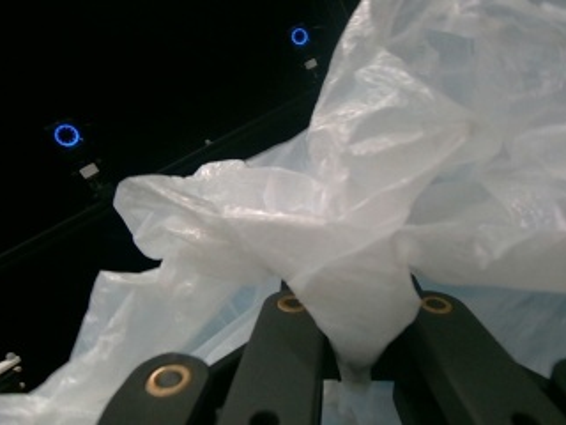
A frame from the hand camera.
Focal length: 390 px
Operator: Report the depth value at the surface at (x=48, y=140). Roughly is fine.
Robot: 929 millimetres
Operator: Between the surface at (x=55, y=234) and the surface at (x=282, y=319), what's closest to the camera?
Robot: the surface at (x=282, y=319)
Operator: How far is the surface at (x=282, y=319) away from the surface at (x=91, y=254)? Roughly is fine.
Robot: 1071 millimetres
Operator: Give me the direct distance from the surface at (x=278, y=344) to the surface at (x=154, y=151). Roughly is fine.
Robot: 1087 millimetres
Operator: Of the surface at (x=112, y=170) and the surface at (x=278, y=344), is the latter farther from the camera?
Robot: no
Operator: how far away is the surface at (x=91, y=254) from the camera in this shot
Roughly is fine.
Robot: 1019 millimetres
